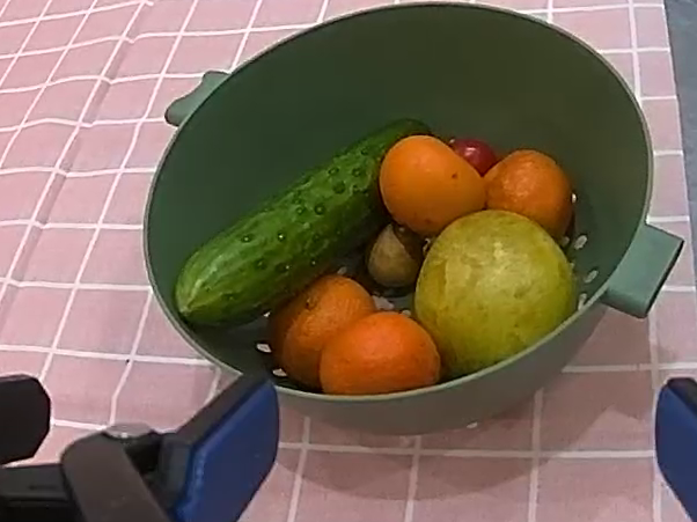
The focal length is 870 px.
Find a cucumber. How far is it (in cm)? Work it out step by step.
Position in the image: (298, 225)
Opposite edges: (282, 191), (335, 271)
Size in pixels = sqrt((335 - 282)**2 + (271 - 191)**2) = 96 px
Actual size ~ 3.8 cm
Depth = focal length * actual size / size in pixels = 870 * 3.8 / 96 = 34.4 cm
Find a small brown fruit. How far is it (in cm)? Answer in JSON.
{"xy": [394, 256], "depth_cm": 36.4}
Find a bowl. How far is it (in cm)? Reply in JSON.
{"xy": [483, 57], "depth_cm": 38.4}
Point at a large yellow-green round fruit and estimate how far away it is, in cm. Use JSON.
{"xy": [494, 294], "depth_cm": 30.1}
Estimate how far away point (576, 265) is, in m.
0.371
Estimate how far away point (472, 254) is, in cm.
31.0
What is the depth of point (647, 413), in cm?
32.5
